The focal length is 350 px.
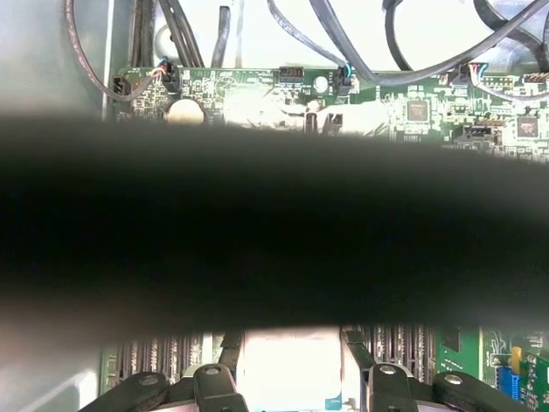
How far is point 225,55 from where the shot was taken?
203mm

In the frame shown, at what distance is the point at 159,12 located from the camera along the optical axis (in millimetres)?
206

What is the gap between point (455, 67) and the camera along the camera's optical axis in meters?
0.181

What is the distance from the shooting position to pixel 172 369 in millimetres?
174

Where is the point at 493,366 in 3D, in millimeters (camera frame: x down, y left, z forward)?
(81, -111, 173)

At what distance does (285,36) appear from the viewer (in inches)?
7.96

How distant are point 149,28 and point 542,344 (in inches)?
10.59

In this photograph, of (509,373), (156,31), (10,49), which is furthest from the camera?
(156,31)

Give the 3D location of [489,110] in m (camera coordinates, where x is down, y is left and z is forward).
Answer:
(-0.051, -0.115, 0.184)

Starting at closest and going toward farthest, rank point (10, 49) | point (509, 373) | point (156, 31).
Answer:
point (10, 49) < point (509, 373) < point (156, 31)

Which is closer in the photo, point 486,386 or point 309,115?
point 486,386

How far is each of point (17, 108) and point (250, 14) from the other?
13.8cm

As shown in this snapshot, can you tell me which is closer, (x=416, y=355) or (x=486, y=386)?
(x=486, y=386)

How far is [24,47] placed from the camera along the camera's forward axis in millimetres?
123

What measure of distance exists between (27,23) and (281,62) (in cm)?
12.1

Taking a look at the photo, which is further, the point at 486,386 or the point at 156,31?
the point at 156,31

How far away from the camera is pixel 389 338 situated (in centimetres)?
17.3

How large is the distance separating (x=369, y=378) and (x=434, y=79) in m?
0.153

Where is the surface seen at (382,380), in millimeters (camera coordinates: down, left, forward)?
(61, -38, 120)

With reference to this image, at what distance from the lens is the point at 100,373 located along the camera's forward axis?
175 millimetres

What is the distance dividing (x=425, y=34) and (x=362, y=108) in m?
0.064

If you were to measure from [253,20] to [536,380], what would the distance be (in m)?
0.232

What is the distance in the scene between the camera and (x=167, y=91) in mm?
187
